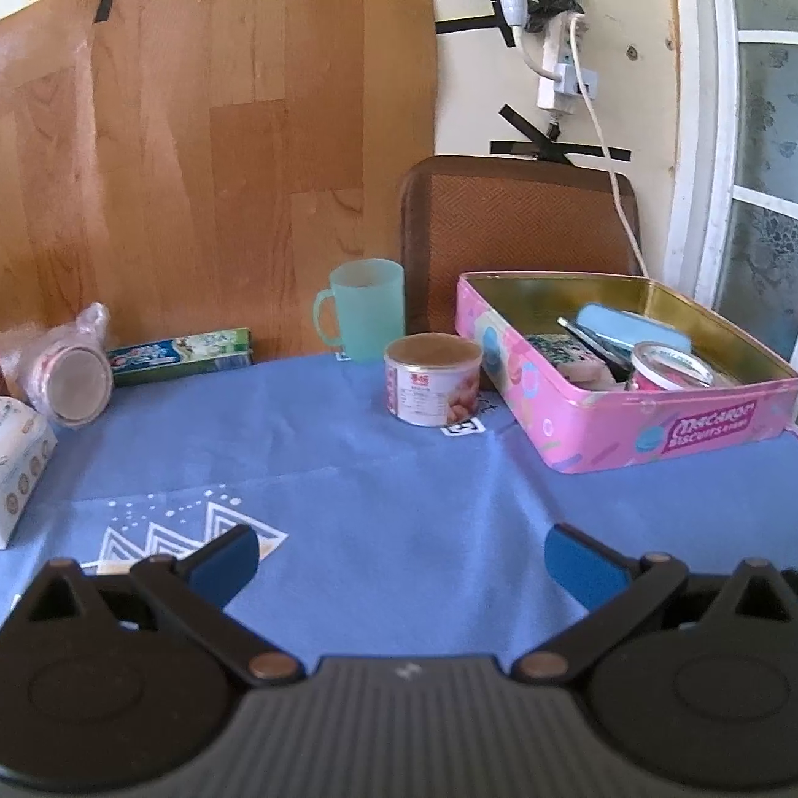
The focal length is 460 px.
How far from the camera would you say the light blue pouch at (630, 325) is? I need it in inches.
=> 18.8in
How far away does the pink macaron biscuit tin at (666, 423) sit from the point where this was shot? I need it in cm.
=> 32.3cm
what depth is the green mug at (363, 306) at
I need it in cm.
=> 48.2cm
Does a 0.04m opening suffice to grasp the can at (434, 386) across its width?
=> No
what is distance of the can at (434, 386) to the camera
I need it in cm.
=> 37.8cm
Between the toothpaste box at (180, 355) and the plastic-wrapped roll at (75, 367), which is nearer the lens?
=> The plastic-wrapped roll
